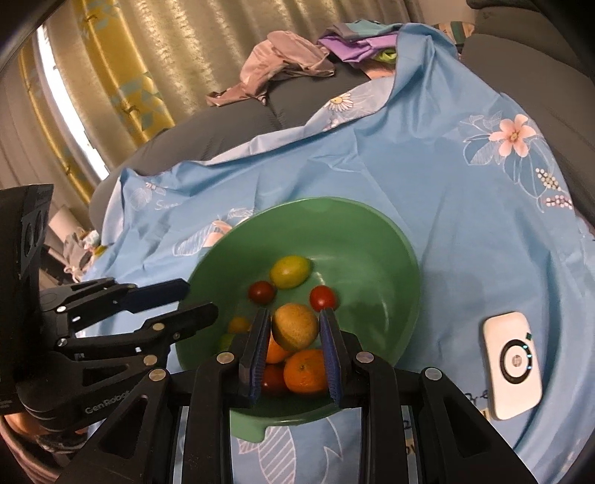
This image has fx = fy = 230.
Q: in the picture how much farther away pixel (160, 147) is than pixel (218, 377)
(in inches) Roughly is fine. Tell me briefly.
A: Subtracting the depth of pixel (218, 377) from that of pixel (160, 147) gives 19 inches.
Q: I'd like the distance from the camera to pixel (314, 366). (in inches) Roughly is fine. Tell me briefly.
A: Pixel (314, 366) appears at a camera distance of 6 inches.
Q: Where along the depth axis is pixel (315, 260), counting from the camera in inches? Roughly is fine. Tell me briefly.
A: Pixel (315, 260) lies at roughly 10 inches from the camera.
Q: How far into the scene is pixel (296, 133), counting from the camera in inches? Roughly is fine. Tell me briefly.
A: In this image, the depth of pixel (296, 133) is roughly 19 inches.
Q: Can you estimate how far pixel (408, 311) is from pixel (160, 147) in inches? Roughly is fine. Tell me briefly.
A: Straight-line distance, pixel (160, 147) to pixel (408, 311): 28 inches.
